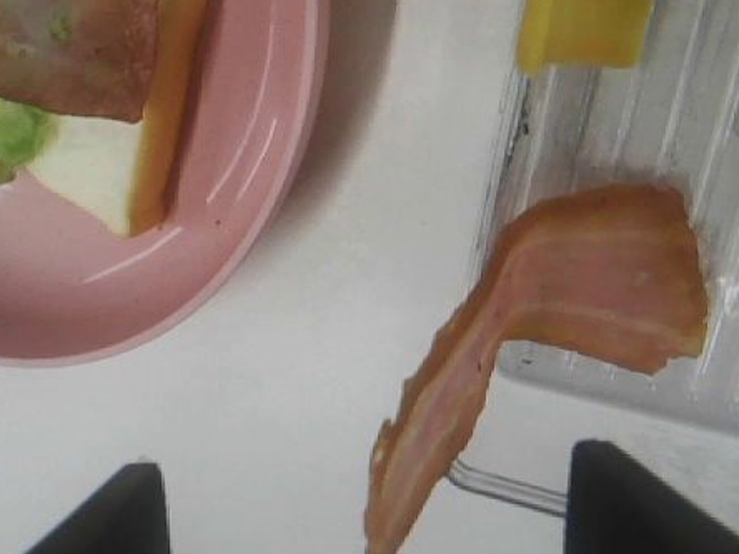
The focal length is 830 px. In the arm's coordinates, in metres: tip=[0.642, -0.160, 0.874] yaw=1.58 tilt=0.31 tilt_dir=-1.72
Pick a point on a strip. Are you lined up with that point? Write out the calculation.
Strip: pixel (593, 275)
Where the gripper would land: (408, 408)
Gap right in the picture ≈ 0.030 m
Gap up in the picture ≈ 0.006 m
Picture right, in the arm's axes = (cos(yaw), sin(yaw)) = (cos(1.58), sin(1.58)) = (-0.009, 1.000)
Picture up, in the arm's axes = (-sin(yaw), cos(yaw)) = (-1.000, -0.009)
Move = gap right × picture right + gap up × picture up = 0.030 × (-0.009, 1.000) + 0.006 × (-1.000, -0.009) = (-0.006, 0.030) m
Target = tip + move = (0.642, -0.160) + (-0.006, 0.030) = (0.636, -0.130) m
Length of the move = √((-0.006)² + 0.030²) = 0.031 m
Lined up (within 0.02 m)? 0.031 ≥ 0.02, so no
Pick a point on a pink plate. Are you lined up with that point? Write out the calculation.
Pink plate: pixel (2, 275)
Where the gripper would land: (408, 408)
Gap right in the picture ≈ -0.149 m
Gap up in the picture ≈ -0.012 m, after correcting for the viewing angle (in raw pixels, the point is above the landing spot)
Picture right, in the arm's axes = (cos(yaw), sin(yaw)) = (cos(1.58), sin(1.58)) = (-0.009, 1.000)
Picture up, in the arm's axes = (-sin(yaw), cos(yaw)) = (-1.000, -0.009)
Move = gap right × picture right + gap up × picture up = -0.149 × (-0.009, 1.000) + (-0.012) × (-1.000, -0.009) = (0.013, -0.149) m
Target = tip + move = (0.642, -0.160) + (0.013, -0.149) = (0.655, -0.309) m
Length of the move = √(0.013² + (-0.149)²) = 0.150 m
Lined up (within 0.02 m)? 0.150 ≥ 0.02, so no
